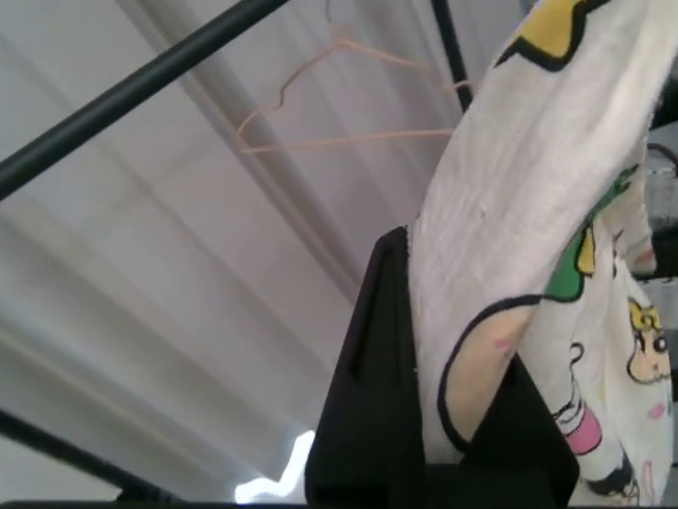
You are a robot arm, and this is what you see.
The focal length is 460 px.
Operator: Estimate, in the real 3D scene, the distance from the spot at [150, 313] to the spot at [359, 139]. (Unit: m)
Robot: 0.575 meters.
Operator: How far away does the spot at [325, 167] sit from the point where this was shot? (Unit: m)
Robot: 1.027 meters.
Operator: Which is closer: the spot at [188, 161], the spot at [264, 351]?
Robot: The spot at [188, 161].
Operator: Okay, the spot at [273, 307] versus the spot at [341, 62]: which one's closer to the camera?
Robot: The spot at [341, 62].
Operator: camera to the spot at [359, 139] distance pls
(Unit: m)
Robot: 1.032 meters.
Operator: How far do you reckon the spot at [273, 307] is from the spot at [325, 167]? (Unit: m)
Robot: 0.349 meters.
